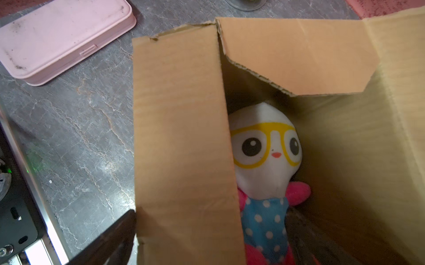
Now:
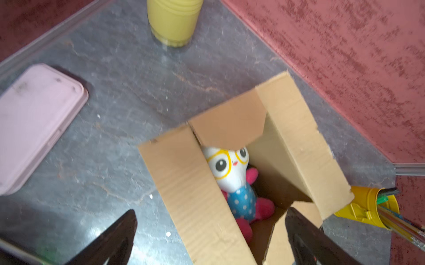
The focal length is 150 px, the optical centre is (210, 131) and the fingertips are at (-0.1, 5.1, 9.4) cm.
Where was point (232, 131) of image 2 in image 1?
[296, 61]
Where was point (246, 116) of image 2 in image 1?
[333, 52]
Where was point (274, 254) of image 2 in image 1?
out of view
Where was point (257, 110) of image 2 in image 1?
[359, 52]
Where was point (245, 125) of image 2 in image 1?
[327, 64]
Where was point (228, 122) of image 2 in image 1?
[291, 47]
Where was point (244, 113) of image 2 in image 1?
[330, 45]
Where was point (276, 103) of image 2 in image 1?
[405, 57]
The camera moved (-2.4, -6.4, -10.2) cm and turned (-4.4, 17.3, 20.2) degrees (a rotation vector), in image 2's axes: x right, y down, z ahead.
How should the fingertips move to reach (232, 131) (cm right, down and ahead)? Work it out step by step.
Same point in image 1: (296, 61)
Lens distortion: small
Corrected for the turn = (296, 61) rotated by (4.4, -17.3, -20.2) degrees = (218, 37)
Shift in y = 37 - 131 = -94 px
Pixels from centre = 37 - 131 = -94 px
Depth = (focal length * move down - pixels from centre * move ahead) / shift = (150 * (-6.4) - (-94) * (-10.2)) / (-94) = (-960 - 958.8) / (-94) = -1918.8 / (-94) = 20.4 cm
Right of the camera = (x - centre x) * depth / focal length = (232 - 210) * 20.4 / 150 = 3.0 cm
Down from the camera = (y - centre y) * depth / focal length = (131 - 131) * 20.4 / 150 = 0.0 cm
Offset = (right, down, depth) - fingertips = (3.0, 0.0, 20.4) - (-0.1, 5.1, 9.4) = (3.1, -5.1, 11.0) cm
Between the fingers? no
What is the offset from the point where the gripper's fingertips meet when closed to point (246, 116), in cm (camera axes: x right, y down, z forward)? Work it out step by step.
Same point in image 1: (333, 52)
Lens distortion: small
Corrected for the turn = (333, 52) rotated by (4.4, -17.3, -20.2) degrees = (245, 23)
Shift in y = 23 - 116 = -93 px
Pixels from centre = 23 - 131 = -108 px
Depth = (focal length * move down - pixels from centre * move ahead) / shift = (150 * (-6.4) - (-108) * (-10.2)) / (-93) = (-960 - 1101.6) / (-93) = -2061.6 / (-93) = 22.2 cm
Right of the camera = (x - centre x) * depth / focal length = (246 - 210) * 22.2 / 150 = 5.3 cm
Down from the camera = (y - centre y) * depth / focal length = (116 - 131) * 22.2 / 150 = -2.2 cm
Offset = (right, down, depth) - fingertips = (5.3, -2.2, 22.2) - (-0.1, 5.1, 9.4) = (5.4, -7.3, 12.8) cm
Between the fingers? no
